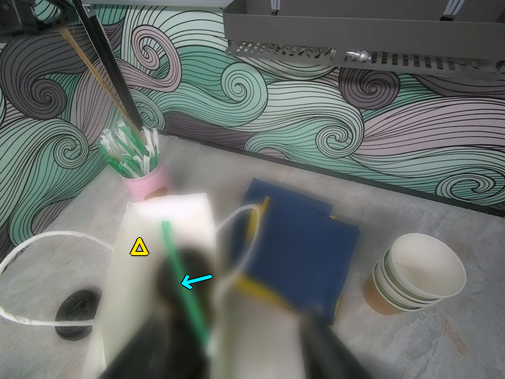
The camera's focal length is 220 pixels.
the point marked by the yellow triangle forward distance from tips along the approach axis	7.6 in
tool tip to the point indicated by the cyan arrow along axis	6.6 in
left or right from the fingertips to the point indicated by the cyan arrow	Left
